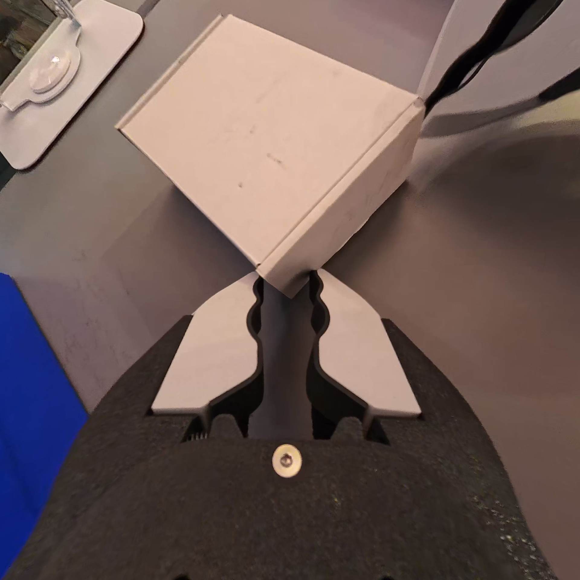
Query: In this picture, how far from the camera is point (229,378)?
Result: 70 millimeters
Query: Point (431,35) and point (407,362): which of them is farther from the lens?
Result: point (431,35)
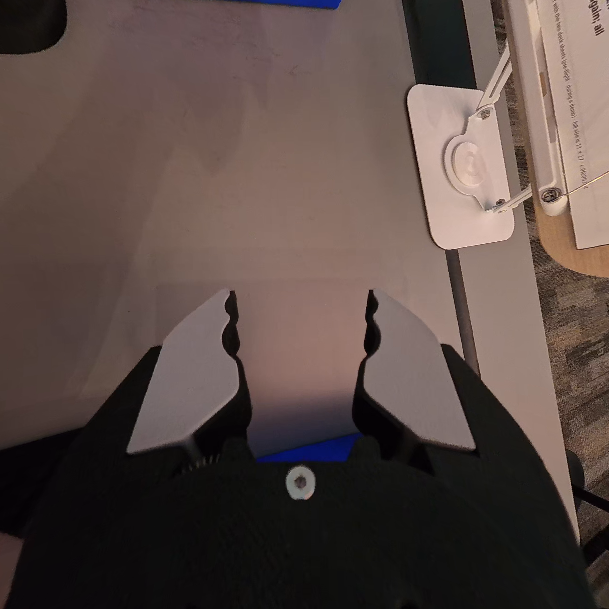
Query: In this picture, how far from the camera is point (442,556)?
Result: 41 millimeters
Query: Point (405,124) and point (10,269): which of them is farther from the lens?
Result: point (405,124)
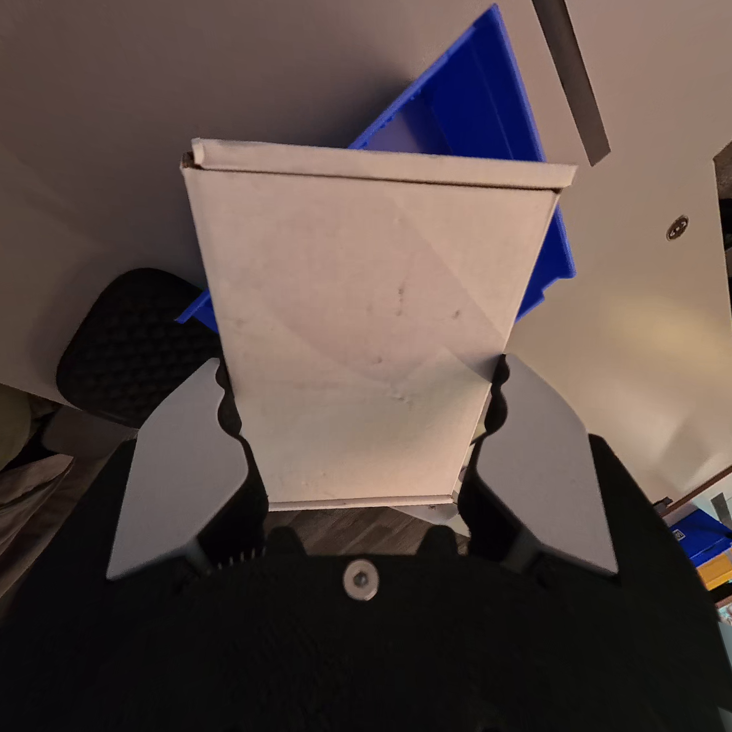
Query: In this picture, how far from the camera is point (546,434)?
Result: 83 millimeters
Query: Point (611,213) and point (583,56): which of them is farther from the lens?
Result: point (611,213)
